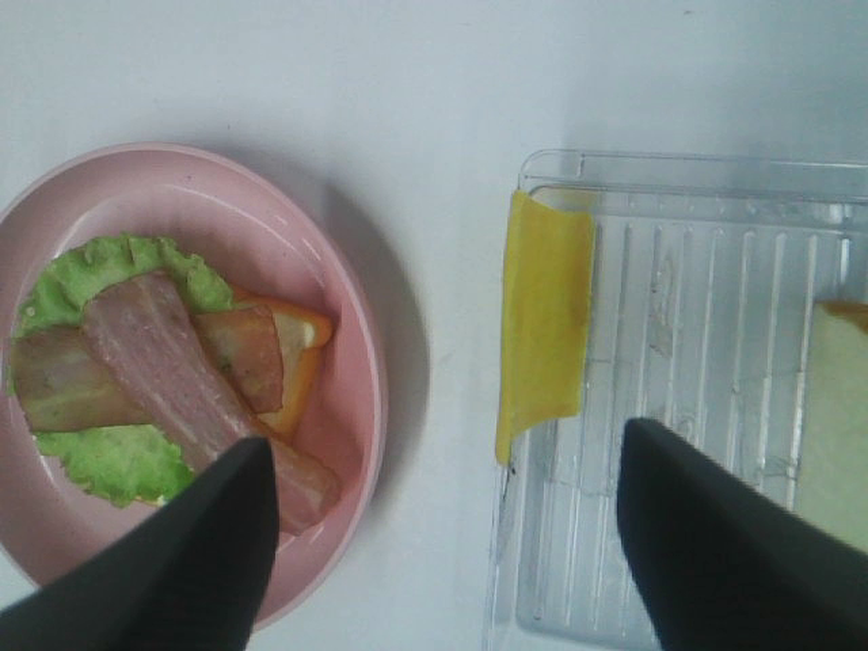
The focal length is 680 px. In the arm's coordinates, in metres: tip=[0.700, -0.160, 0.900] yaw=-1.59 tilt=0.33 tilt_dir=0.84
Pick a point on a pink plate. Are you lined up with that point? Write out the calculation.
Pink plate: at (187, 195)
Going straight down, the gripper lands at: (502, 358)
Gap right in the picture ≈ -0.150 m
Gap up in the picture ≈ 0.048 m
Picture right, in the arm's axes = (cos(yaw), sin(yaw)) = (cos(-1.59), sin(-1.59)) = (-0.019, -1.000)
Picture up, in the arm's axes = (-sin(yaw), cos(yaw)) = (1.000, -0.019)
Move = gap right × picture right + gap up × picture up = -0.150 × (-0.019, -1.000) + 0.048 × (1.000, -0.019) = (0.051, 0.149) m
Target = tip + move = (0.700, -0.160) + (0.051, 0.149) = (0.751, -0.011) m
Distance to move = √(0.051² + 0.149²) = 0.157 m
Lined up (within 0.02 m)? 0.157 ≥ 0.02, so no
